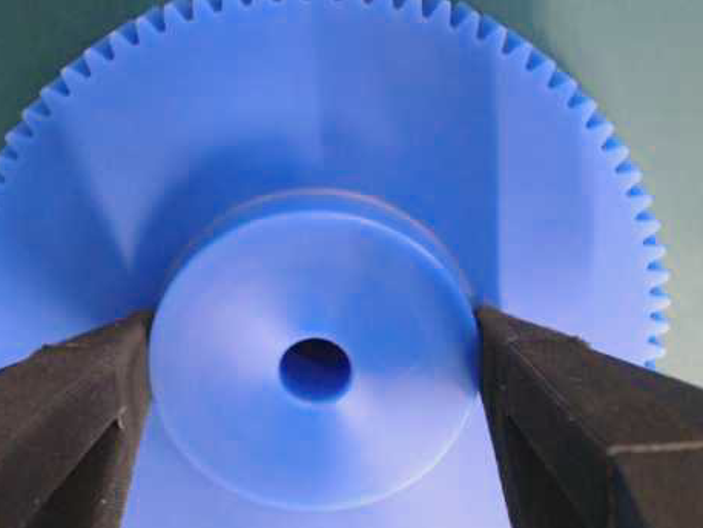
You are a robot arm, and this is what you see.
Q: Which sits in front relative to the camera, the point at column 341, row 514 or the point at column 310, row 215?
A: the point at column 310, row 215
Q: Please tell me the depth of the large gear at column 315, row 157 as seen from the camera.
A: 0.166 metres
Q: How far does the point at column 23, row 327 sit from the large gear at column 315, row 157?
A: 0.061 metres
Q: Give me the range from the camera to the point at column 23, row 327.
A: 0.174 metres
